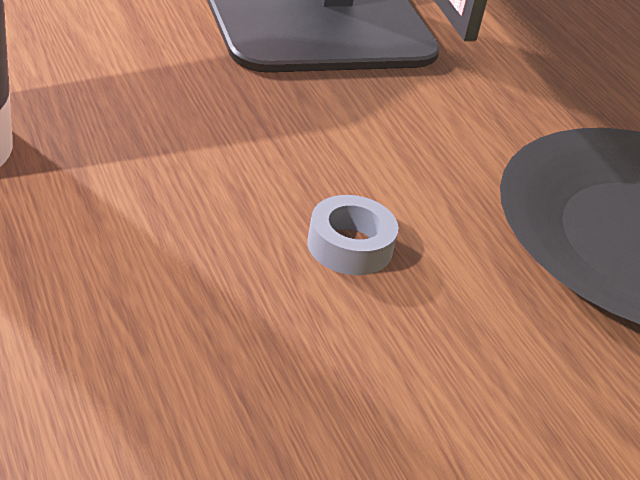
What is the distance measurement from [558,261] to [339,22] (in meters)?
0.302

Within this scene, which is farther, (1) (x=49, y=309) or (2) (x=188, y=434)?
(1) (x=49, y=309)

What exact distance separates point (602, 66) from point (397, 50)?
0.179 metres

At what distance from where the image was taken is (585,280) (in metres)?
0.617

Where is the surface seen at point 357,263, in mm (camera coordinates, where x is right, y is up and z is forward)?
(22, -14, 605)

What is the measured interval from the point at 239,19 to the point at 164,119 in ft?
0.464

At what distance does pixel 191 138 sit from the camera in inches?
27.29

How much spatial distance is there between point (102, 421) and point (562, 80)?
489mm

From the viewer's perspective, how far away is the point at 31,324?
545 mm

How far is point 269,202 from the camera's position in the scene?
652 millimetres

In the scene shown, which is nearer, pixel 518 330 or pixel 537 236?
pixel 518 330

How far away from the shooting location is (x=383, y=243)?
0.607m

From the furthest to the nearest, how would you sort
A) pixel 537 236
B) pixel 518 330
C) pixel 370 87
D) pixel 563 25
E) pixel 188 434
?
pixel 563 25 > pixel 370 87 > pixel 537 236 > pixel 518 330 > pixel 188 434

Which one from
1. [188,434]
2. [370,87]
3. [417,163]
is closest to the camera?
[188,434]

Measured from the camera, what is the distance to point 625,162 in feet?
2.382

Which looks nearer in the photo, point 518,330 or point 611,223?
point 518,330

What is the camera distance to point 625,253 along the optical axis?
0.656m

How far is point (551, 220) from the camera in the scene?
66.6 cm

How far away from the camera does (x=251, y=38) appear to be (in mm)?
786

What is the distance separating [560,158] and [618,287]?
0.122 m

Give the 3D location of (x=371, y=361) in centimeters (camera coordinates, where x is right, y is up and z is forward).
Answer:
(2.8, -6.6, 55.9)

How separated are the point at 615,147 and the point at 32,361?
43.0 cm

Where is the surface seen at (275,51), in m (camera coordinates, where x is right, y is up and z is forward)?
(-0.033, 0.142, 0.776)
